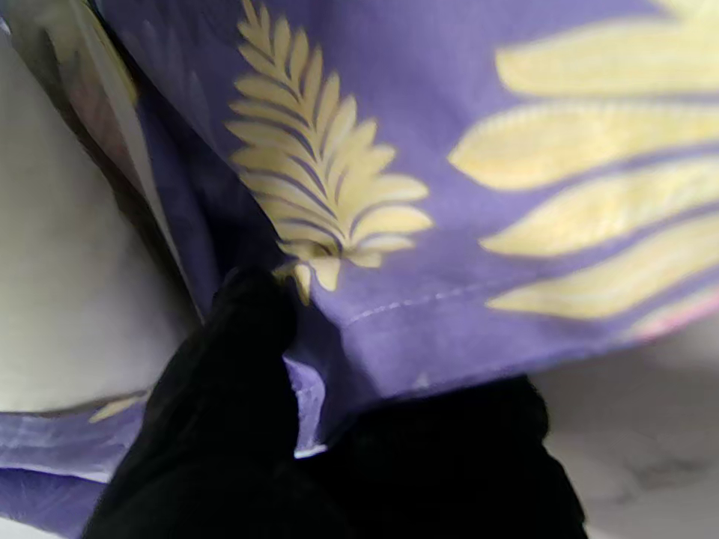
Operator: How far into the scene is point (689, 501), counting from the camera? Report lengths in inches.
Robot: about 3in
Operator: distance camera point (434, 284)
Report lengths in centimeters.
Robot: about 9cm
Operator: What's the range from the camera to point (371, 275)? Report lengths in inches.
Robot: about 4in
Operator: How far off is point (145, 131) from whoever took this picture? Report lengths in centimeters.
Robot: about 10cm
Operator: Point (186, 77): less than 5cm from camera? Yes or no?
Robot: no
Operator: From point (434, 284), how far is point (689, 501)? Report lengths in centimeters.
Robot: about 7cm
